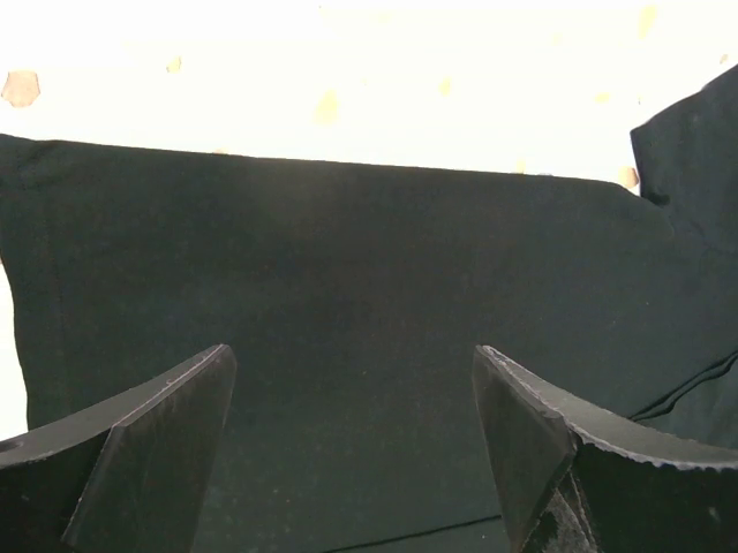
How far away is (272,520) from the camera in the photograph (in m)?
0.28

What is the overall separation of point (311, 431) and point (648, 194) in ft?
0.94

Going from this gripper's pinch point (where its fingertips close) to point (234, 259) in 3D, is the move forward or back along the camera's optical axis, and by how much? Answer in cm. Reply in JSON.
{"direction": "forward", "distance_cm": 9.6}

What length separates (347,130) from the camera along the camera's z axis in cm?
25.1

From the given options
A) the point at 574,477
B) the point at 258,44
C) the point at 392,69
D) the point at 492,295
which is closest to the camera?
the point at 574,477

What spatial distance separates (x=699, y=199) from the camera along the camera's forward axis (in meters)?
0.34

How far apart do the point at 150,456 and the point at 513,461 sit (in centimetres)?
8.3

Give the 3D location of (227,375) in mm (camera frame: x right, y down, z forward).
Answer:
(-48, 31, 145)

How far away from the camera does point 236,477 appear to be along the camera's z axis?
0.875ft

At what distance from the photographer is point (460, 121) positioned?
0.886ft

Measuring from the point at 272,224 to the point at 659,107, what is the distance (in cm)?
27.8

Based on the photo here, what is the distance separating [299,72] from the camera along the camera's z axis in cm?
23.7

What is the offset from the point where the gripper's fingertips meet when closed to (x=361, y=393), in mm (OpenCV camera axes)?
(-1, 46, 133)

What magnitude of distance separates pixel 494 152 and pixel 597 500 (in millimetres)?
243

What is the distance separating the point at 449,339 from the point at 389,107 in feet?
0.48

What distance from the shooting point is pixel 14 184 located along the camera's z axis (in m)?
0.21

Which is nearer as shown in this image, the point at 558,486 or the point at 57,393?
the point at 558,486

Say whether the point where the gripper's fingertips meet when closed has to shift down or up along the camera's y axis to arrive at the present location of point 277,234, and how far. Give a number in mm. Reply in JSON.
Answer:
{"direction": "up", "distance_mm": 50}

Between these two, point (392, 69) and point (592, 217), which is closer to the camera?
point (392, 69)

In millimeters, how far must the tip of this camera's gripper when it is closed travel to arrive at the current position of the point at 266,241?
122

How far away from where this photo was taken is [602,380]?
342 mm

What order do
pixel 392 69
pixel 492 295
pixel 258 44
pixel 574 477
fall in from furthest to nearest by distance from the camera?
pixel 492 295 > pixel 392 69 > pixel 258 44 > pixel 574 477

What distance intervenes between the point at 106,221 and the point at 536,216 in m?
0.25

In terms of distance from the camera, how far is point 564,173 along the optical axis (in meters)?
0.30

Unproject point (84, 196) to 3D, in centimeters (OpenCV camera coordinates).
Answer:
(-14.3, -4.1, 21.8)

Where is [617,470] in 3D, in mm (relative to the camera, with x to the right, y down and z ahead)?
(35, 27, 64)

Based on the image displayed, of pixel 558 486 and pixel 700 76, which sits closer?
pixel 558 486
